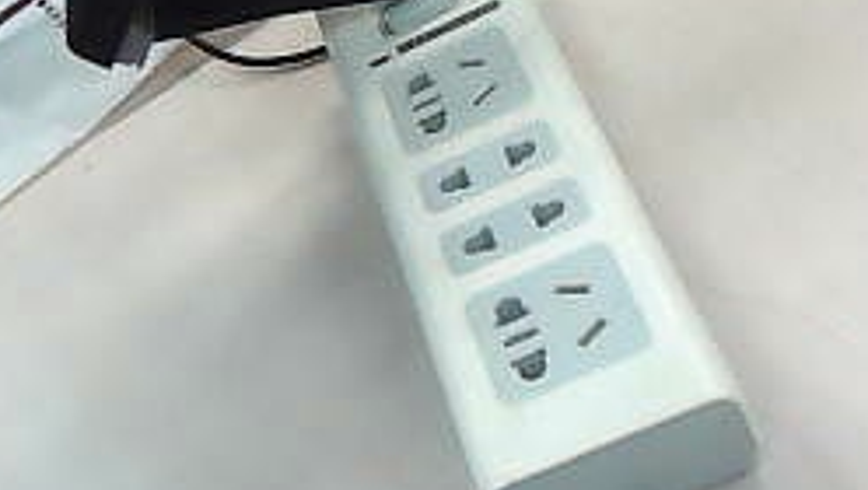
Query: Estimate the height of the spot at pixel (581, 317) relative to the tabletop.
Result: 35 millimeters.
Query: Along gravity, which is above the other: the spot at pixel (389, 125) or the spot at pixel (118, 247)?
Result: The spot at pixel (389, 125).
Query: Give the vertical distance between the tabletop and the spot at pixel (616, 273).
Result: 35 millimeters.
